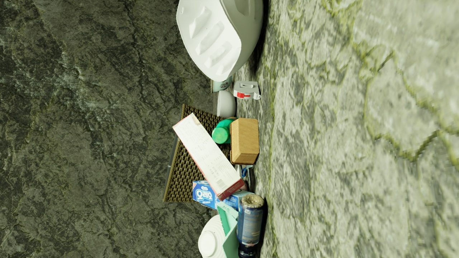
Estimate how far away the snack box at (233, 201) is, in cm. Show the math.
Edges: (192, 181), (246, 194)
Real span ≈ 14.7 cm
Apparent span = √((246 − 192)² + (194 − 181)²) = 56 px
Focal length ≈ 330 px
Distance from the camera = focal length × real span ÷ apparent span = 330 × 14.7 ÷ 56 = 86.6 cm
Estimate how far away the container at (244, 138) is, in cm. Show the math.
Edges: (244, 118), (244, 164)
Real span ≈ 11.4 cm
Apparent span = 164 − 118 = 46 px
Distance from the camera = focal length × real span ÷ apparent span = 330 × 11.4 ÷ 46 = 81.8 cm
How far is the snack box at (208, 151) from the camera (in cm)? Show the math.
Edges: (183, 118), (233, 192)
Real span ≈ 23.6 cm
Apparent span = √((233 − 183)² + (192 − 118)²) = 89 px
Distance from the camera = focal length × real span ÷ apparent span = 330 × 23.6 ÷ 89 = 87.5 cm
